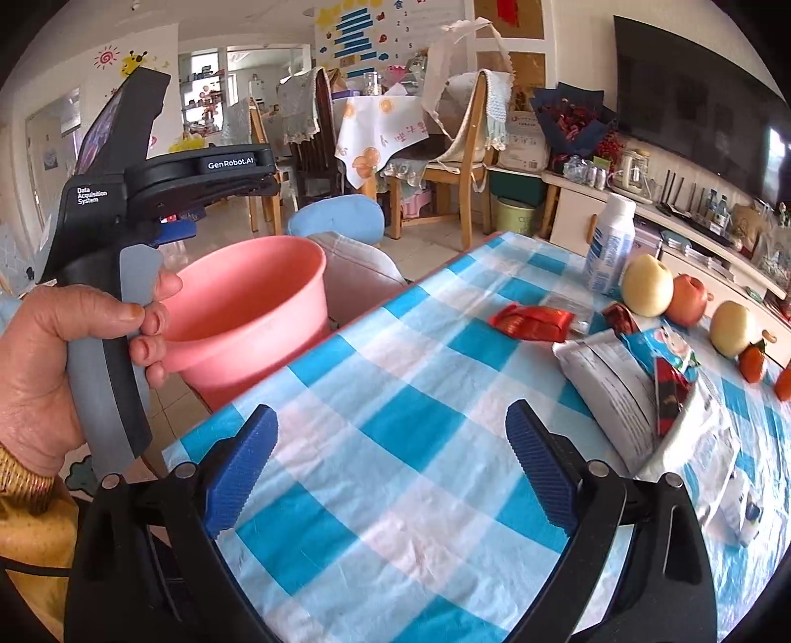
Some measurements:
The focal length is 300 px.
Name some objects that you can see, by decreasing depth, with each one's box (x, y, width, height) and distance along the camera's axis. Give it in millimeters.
wooden chair: [290, 70, 54, 138]; 1347 mm
wooden chair: [388, 72, 106, 178]; 1267 mm
blue plastic stool: [286, 194, 98, 51]; 664 mm
pink plastic basin: [164, 236, 165, 174]; 383 mm
white plastic bottle: [585, 193, 51, 101]; 302 mm
red snack packet: [602, 302, 38, 34]; 264 mm
red snack packet: [489, 303, 85, 39]; 257 mm
white snack packet: [553, 329, 104, 146]; 185 mm

